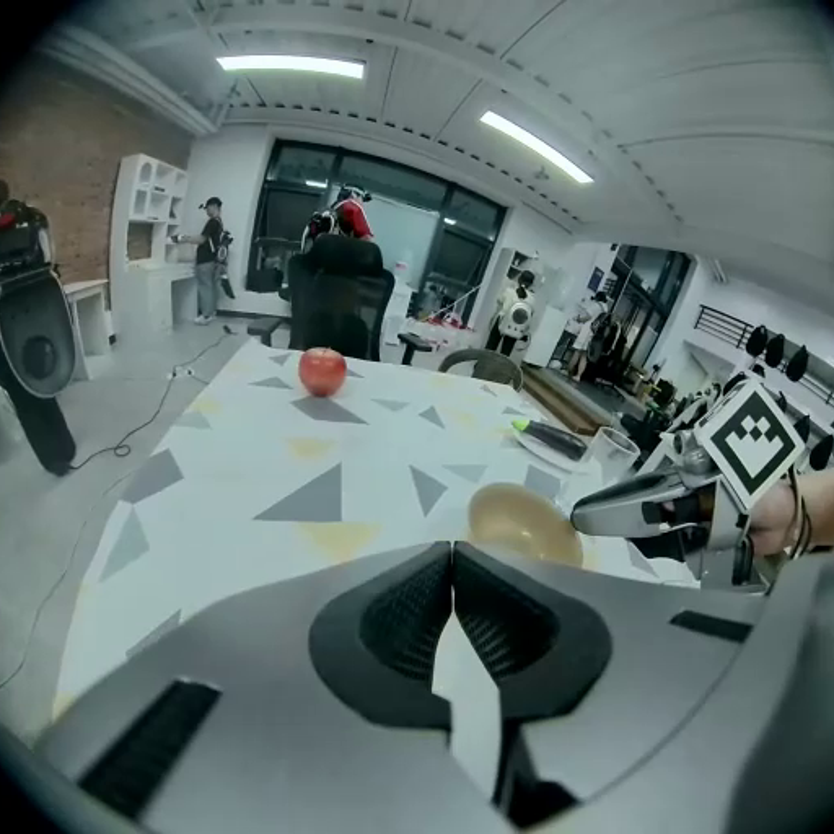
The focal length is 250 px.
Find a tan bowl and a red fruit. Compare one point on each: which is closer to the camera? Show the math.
Tan bowl: at (522, 523), depth ≈ 25.5 cm
Red fruit: at (323, 373), depth ≈ 35.6 cm
Compare the depths: 25.5 < 35.6
Answer: tan bowl
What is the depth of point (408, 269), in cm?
312.1
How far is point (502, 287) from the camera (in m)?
3.24
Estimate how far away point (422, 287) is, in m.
3.46
